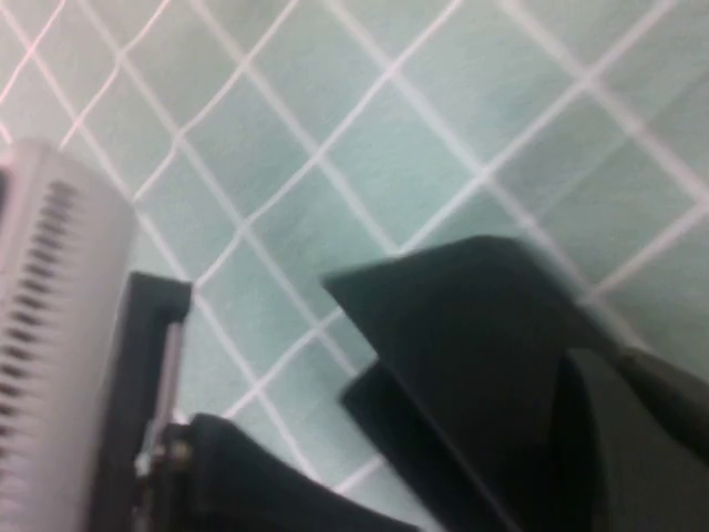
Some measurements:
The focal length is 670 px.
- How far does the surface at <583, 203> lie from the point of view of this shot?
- 8.4 inches.
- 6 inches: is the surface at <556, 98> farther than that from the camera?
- Yes.
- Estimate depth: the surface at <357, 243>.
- 10.0 inches.
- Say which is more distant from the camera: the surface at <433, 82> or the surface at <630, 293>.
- The surface at <433, 82>.
